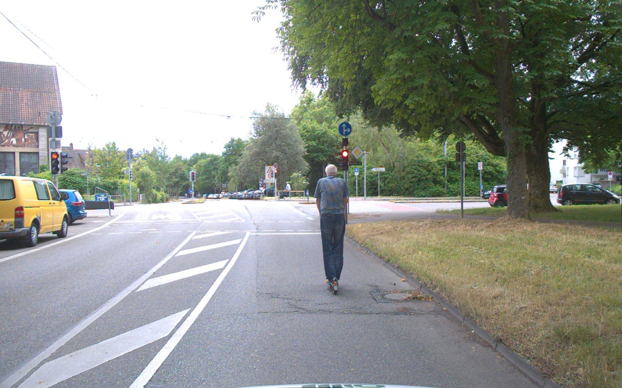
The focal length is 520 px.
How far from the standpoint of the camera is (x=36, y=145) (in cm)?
5184

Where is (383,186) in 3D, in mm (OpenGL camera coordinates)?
(7016, 482, -54460)

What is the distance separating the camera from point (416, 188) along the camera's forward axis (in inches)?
2112

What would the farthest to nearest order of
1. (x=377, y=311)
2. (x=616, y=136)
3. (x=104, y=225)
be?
(x=616, y=136) → (x=104, y=225) → (x=377, y=311)

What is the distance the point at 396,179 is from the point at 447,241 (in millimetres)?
43655

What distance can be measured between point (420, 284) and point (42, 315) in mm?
5435

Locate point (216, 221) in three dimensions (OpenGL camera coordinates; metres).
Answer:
(-4.71, -1.40, -24.66)

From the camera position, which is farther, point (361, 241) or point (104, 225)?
point (104, 225)

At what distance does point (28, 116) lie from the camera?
51836 millimetres

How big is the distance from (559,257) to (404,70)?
728 cm

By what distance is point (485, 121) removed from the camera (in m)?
25.0

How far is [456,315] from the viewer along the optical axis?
6.51 m

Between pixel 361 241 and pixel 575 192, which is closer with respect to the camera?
pixel 361 241

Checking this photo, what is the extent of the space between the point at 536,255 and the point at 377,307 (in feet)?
11.2

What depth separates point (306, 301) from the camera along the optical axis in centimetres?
741

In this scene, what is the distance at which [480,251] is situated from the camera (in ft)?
32.5

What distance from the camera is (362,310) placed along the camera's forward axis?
681 cm

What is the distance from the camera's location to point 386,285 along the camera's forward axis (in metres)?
8.52

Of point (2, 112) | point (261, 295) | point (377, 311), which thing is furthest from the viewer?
point (2, 112)

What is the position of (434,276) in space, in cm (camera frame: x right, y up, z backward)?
(181, -124, -798)

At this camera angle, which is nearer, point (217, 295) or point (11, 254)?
point (217, 295)

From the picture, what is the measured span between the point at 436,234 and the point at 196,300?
7243mm

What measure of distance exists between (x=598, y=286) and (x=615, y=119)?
18.9 m
